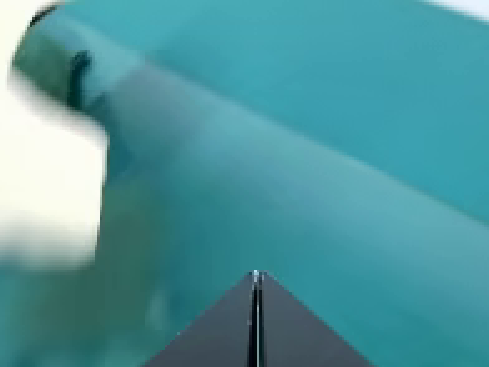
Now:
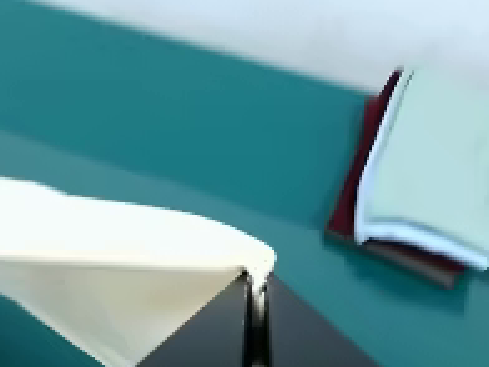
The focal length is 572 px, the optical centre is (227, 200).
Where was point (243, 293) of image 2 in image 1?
on the gripper
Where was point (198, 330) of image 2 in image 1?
on the gripper
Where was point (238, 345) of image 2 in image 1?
on the gripper
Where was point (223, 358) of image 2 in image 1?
on the gripper
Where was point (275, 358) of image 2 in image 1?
on the gripper
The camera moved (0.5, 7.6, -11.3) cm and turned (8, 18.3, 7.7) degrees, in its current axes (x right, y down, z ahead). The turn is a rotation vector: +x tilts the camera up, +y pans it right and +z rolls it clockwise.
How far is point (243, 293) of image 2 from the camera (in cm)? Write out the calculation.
Match in image 1: it moves with the camera, so can't triangulate
Depth by eye ≈ 14.9 cm
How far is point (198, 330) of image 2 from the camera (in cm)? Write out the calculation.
Match in image 1: it moves with the camera, so can't triangulate
Depth by eye ≈ 12.5 cm
